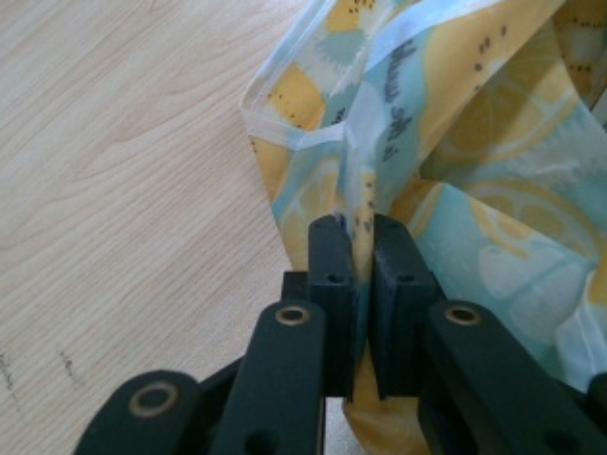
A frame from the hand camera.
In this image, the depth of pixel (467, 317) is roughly 72 mm.
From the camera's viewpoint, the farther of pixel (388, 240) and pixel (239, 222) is pixel (239, 222).
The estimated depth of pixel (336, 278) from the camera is 80 mm.
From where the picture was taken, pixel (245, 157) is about 156 mm away.
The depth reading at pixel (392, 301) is 76 mm.
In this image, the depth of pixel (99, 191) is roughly 167 mm.
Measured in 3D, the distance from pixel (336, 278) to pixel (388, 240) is 17 mm.
